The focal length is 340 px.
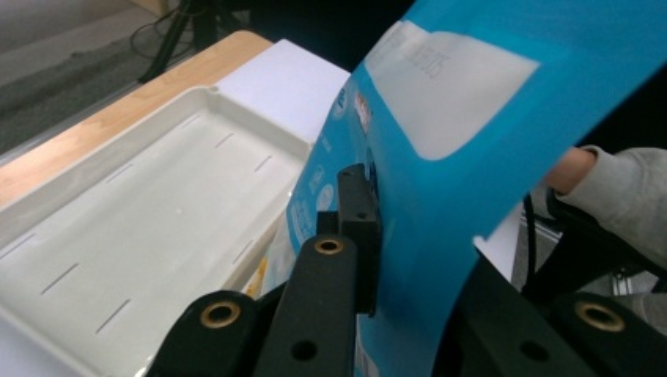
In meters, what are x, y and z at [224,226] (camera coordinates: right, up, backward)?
(-0.122, -0.043, -0.382)

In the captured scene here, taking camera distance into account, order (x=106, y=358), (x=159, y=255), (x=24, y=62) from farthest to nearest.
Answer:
(x=24, y=62) > (x=159, y=255) > (x=106, y=358)

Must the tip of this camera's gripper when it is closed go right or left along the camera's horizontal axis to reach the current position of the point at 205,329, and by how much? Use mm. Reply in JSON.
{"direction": "left", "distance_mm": 31}

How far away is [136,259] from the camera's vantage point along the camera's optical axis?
1.112 feet

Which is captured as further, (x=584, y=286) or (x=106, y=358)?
(x=584, y=286)

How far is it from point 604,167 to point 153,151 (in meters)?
0.552

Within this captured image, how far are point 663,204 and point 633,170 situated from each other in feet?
0.157

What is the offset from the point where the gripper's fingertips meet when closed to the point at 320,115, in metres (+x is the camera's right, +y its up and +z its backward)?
(-0.031, 0.117, -0.426)

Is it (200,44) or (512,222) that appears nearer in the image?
(512,222)

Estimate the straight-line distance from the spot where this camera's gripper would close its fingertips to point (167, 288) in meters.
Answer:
0.293

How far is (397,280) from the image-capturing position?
0.075m

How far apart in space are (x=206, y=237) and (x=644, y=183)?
0.508 metres

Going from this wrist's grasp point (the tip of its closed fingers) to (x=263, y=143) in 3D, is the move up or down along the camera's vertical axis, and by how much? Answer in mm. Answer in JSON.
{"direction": "up", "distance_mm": 64}

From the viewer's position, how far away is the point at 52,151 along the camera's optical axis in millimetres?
415

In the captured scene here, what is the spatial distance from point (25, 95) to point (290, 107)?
1317 millimetres

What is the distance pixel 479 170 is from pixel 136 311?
13.59 inches

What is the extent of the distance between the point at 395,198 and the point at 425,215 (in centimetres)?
1.4

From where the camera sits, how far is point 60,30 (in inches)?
59.32

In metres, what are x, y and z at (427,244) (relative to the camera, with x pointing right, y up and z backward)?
(0.019, -0.011, -0.068)

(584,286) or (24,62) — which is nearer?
(584,286)

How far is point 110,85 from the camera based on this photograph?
54.29 inches

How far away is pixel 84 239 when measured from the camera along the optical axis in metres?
0.339

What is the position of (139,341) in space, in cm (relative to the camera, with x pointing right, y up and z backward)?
(-17.1, -13.5, -29.8)

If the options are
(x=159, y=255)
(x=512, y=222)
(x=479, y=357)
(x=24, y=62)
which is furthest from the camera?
(x=24, y=62)

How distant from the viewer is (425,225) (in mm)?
70

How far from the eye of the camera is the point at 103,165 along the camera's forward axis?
0.377 m

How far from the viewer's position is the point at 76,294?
309mm
